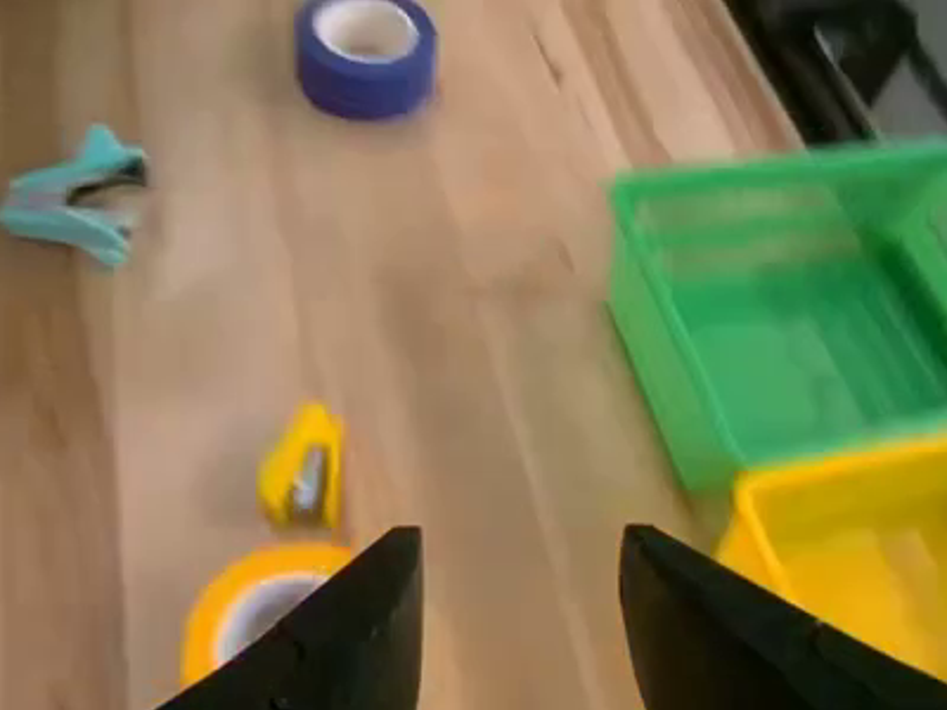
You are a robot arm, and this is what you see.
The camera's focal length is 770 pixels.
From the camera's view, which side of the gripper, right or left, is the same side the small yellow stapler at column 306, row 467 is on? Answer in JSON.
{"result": "left"}
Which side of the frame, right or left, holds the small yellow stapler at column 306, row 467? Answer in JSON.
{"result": "left"}
